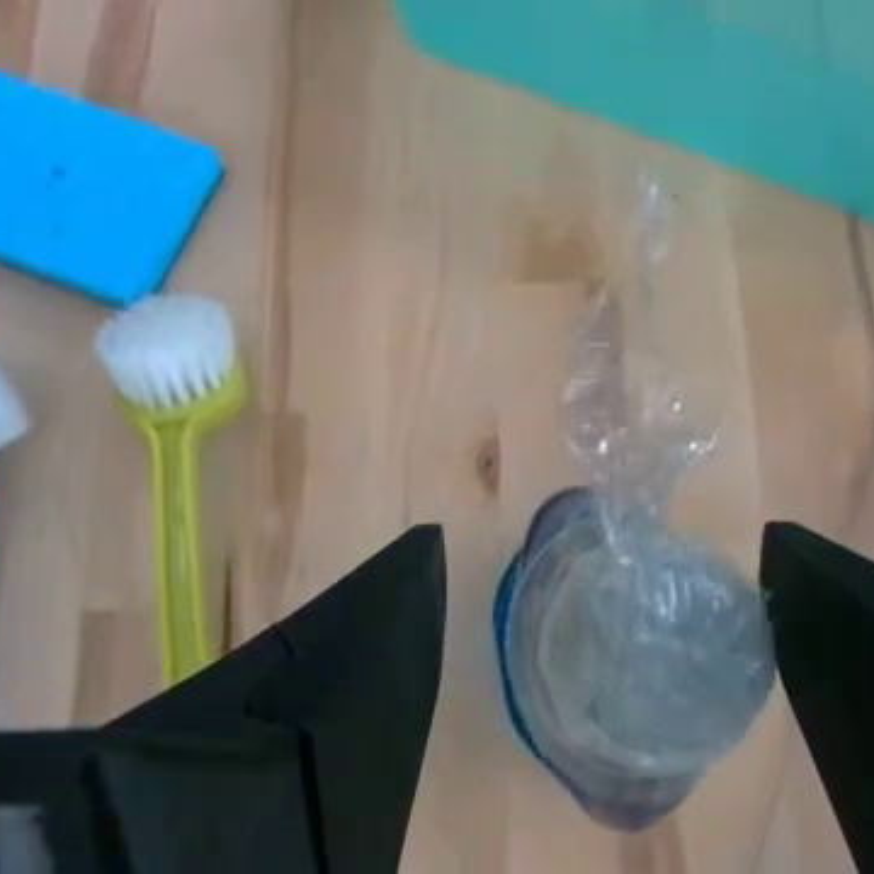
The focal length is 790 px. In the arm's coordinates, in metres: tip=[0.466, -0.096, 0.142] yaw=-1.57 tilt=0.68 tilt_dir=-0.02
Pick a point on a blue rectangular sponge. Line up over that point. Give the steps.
Blue rectangular sponge: pixel (25, 173)
Going straight down, the gripper lands at: (623, 571)
Gap right in the image ≈ -0.188 m
Gap up in the image ≈ 0.152 m
Image right, in the arm's axes = (cos(yaw), sin(yaw)) = (cos(-1.57), sin(-1.57)) = (0.001, -1.000)
Image up, in the arm's axes = (-sin(yaw), cos(yaw)) = (1.000, 0.001)
Move = gap right * image right + gap up * image up = -0.188 * (0.001, -1.000) + 0.152 * (1.000, 0.001) = (0.152, 0.188) m
New position = tip + move = (0.466, -0.096) + (0.152, 0.188) = (0.618, 0.092) m
Distance to move = sqrt(0.152^2 + 0.188^2) = 0.242 m
Lined up before the move (within 0.02 m)? 0.242 >= 0.02, so no
